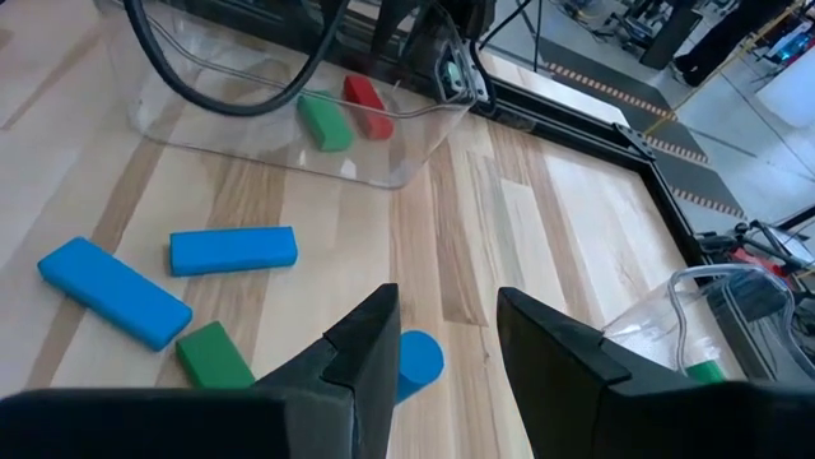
Would nudging the blue notched block at 80,268 a little to the right in the camera's view make the gap between the blue notched block at 80,268 and the gripper larger or smaller? Return JSON.
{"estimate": "smaller"}
Which horizontal direction in the image must a gripper holding the blue notched block at 80,268 go to deliver it to the arched blue block at 420,349, left or right? Return JSON.
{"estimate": "right"}
